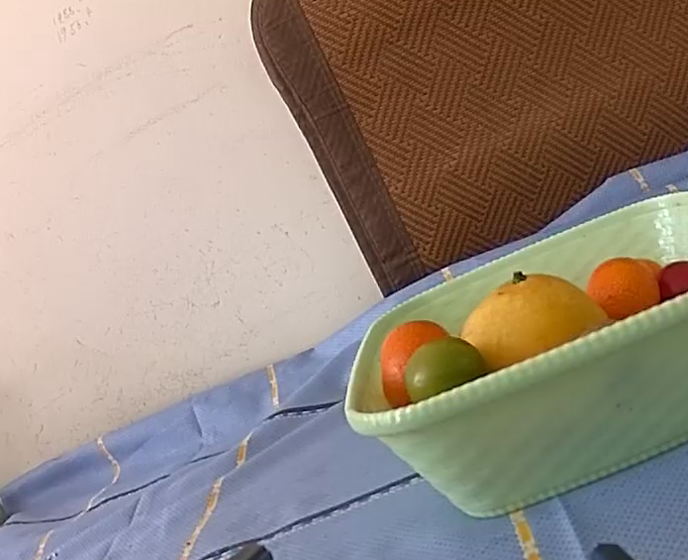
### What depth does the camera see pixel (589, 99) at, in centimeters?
48.4 cm

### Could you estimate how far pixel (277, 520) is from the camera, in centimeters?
31.8 cm

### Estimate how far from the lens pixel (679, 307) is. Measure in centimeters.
19.7 cm

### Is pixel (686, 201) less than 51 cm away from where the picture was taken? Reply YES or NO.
YES

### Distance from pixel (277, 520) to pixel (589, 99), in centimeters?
34.8 cm

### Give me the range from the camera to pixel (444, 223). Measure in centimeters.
51.2 cm

